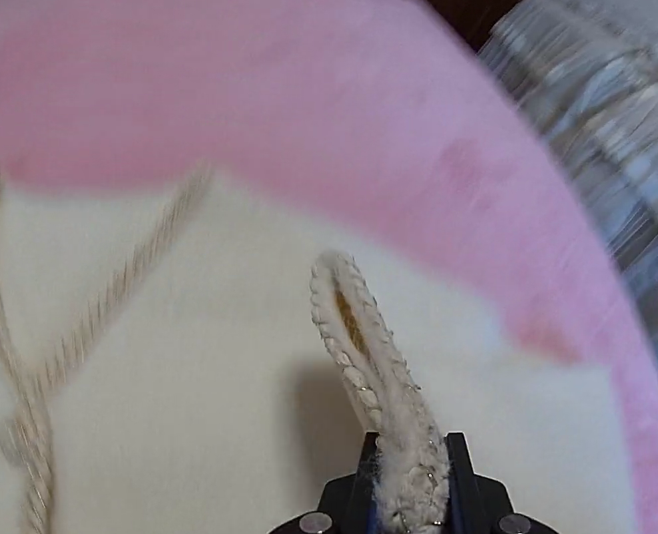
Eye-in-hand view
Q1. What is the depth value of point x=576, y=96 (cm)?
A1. 96.7 cm

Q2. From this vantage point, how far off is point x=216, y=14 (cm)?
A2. 59.3 cm

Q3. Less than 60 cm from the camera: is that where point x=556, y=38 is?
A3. no

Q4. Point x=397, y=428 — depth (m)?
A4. 0.104 m

